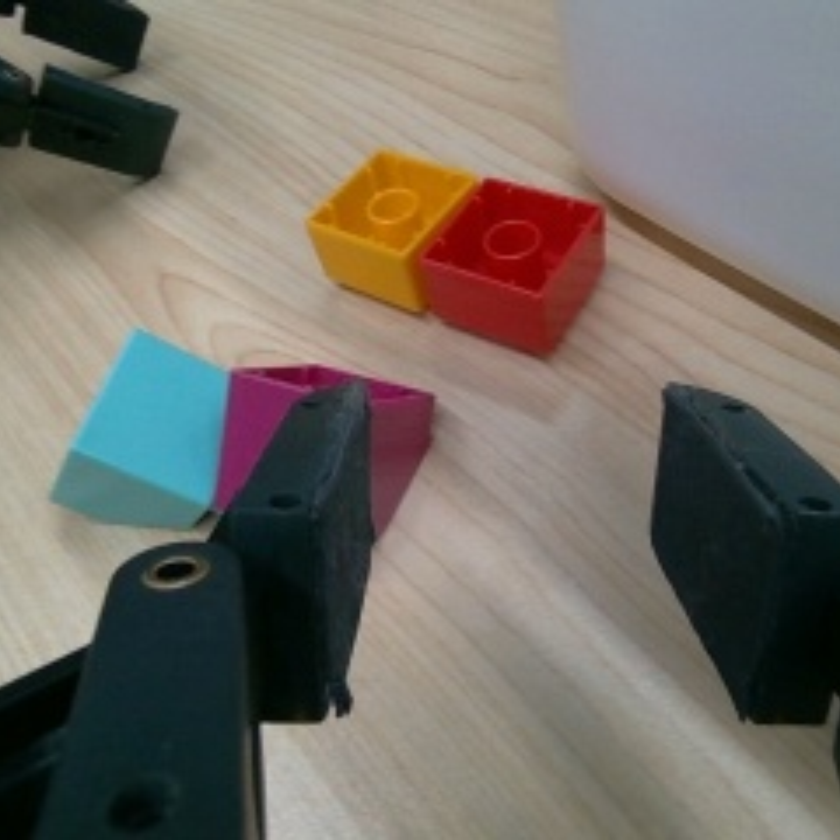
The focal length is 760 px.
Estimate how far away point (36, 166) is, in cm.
26.7
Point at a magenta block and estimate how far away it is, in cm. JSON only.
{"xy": [267, 390], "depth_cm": 14.5}
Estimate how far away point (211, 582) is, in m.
0.068
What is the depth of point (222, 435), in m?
0.152
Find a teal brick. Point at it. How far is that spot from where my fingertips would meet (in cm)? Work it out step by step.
Where the fingertips would meet: pixel (513, 463), depth ≈ 11.2 cm
Teal brick: pixel (138, 477), depth ≈ 15.0 cm
Ahead = object depth - fingertip depth = 15.0 - 11.2 = 3.8 cm
Right of the fingertips ≈ -7.1 cm
Down from the fingertips ≈ 0.5 cm
Straight-line distance = √(ahead² + right² + down²) = √(3.8² + (-7.1)² + 0.5²) = 8.1 cm
